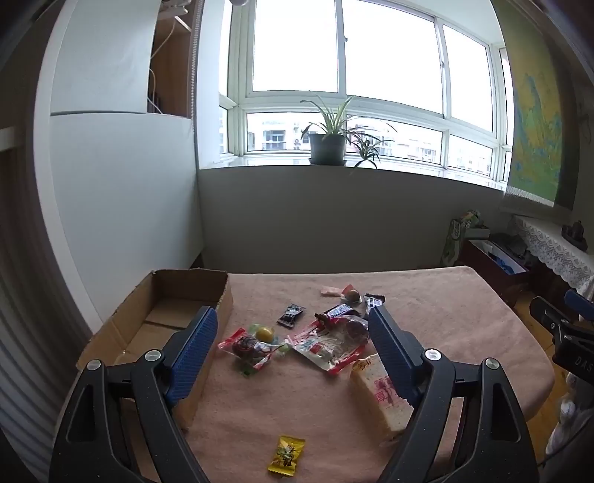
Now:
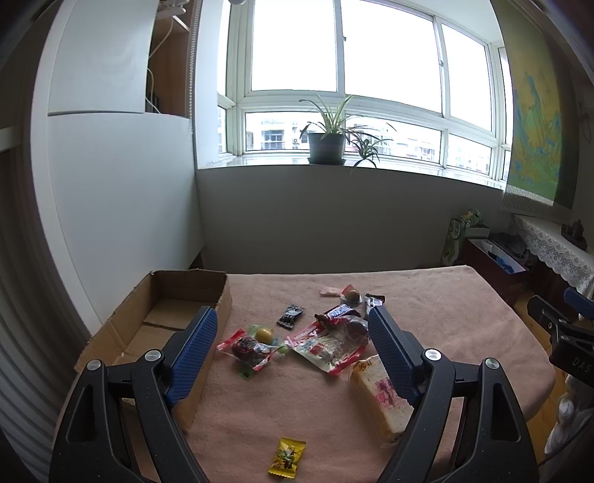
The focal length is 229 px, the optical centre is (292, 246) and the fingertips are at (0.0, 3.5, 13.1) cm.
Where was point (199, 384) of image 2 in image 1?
[199, 383]
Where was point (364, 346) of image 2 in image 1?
[363, 345]
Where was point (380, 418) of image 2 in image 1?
[379, 417]
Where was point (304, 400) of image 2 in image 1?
[303, 399]
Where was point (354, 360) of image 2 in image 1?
[354, 359]
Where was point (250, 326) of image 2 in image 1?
[250, 325]
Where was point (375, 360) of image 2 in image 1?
[375, 359]
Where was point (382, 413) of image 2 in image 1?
[381, 412]
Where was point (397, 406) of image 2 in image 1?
[396, 405]
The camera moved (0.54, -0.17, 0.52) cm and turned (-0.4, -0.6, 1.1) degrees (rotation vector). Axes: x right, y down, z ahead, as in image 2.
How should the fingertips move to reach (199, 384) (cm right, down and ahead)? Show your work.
Same point in image 1: (199, 383)
Lens distortion: too large to triangulate
Depth by eye: about 21.2 cm
Right of the camera: about -10.8 cm
Down from the camera: about 15.9 cm
Offset = (right, down, depth) - fingertips = (-10.8, 15.9, 21.2) - (0.0, 3.5, 13.1) = (-10.8, 12.4, 8.1) cm
Between the fingers? no
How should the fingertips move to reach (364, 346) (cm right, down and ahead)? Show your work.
Same point in image 1: (363, 345)
Lens distortion: too large to triangulate
Depth by eye: about 28.6 cm
Right of the camera: about 10.0 cm
Down from the camera: about 13.9 cm
Offset = (right, down, depth) - fingertips = (10.0, 13.9, 28.6) - (0.0, 3.5, 13.1) = (10.0, 10.4, 15.5) cm
Between the fingers? no
